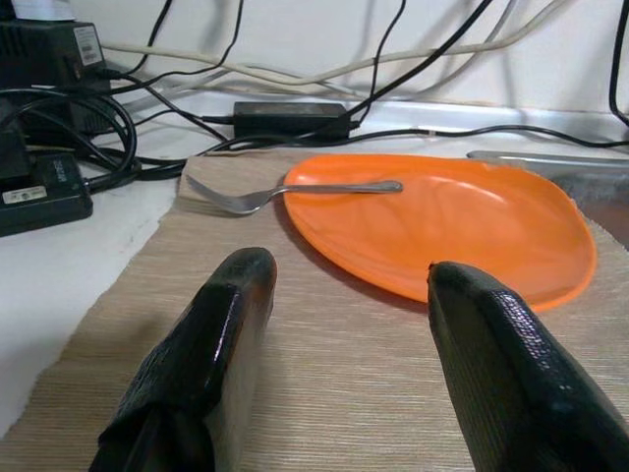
1. How far off is the mat @ (334, 394) from whoever took this picture?
17.3 cm.
2. Of the surface at (9, 232) and the surface at (269, 295), which is a longer way from the camera?
The surface at (9, 232).
3. What's the distance from my viewpoint to the surface at (62, 79)?
37.3 cm.
4. Depth of the surface at (89, 238) minus depth of the surface at (39, 366)?
9.3 cm.
